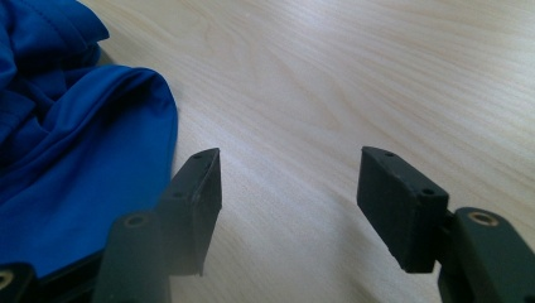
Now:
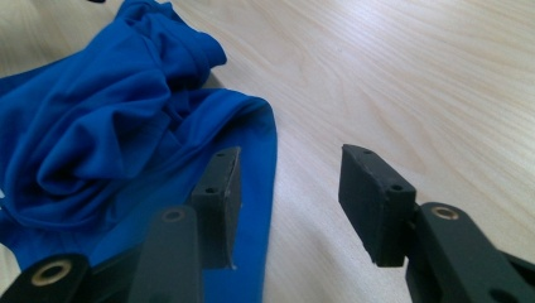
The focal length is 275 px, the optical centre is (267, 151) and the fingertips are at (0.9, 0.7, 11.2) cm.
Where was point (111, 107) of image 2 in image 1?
out of view
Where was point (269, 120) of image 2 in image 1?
[165, 94]
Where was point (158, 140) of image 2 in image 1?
[11, 129]
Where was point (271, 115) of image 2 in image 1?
[167, 88]
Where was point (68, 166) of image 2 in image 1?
out of view
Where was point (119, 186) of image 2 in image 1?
out of view
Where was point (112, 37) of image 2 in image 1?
out of view
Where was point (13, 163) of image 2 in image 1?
out of view
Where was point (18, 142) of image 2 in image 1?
out of view
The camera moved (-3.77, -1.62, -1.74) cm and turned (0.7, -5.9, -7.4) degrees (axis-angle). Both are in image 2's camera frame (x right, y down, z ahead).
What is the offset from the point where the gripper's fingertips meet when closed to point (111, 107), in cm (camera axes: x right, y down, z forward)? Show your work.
In image 1: out of view, so can't triangulate
Depth ~ 12.6 cm
Right of the camera = (x - centre x) * depth / focal length = (111 - 267) * 12.6 / 275 = -7.1 cm
Down from the camera = (y - centre y) * depth / focal length = (107 - 151) * 12.6 / 275 = -2.0 cm
Offset = (right, down, depth) - fingertips = (-7.1, -2.0, 12.6) - (0.9, 0.7, 11.2) = (-8.0, -2.7, 1.4) cm
Between the fingers? no
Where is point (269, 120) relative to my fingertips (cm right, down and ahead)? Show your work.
In image 1: (165, 94)
Lens distortion: small
Without the rotation = (165, 94) rotated by (-0.7, 5.9, 7.4) degrees = (204, 89)
Parallax in x = 204 - 269 = -65 px
Pixels from centre = 204 - 267 = -63 px
Depth = (focal length * move right - pixels from centre * move ahead) / parallax = (275 * (-3.77) - (-63) * (-1.74)) / (-65) = (-1036.75 - 109.62) / (-65) = -1146.37 / (-65) = 17.6 cm
Right of the camera = (x - centre x) * depth / focal length = (269 - 267) * 17.6 / 275 = 0.1 cm
Down from the camera = (y - centre y) * depth / focal length = (120 - 151) * 17.6 / 275 = -2.0 cm
Offset = (right, down, depth) - fingertips = (0.1, -2.0, 17.6) - (0.9, 0.7, 11.2) = (-0.8, -2.7, 6.4) cm
Between the fingers? no
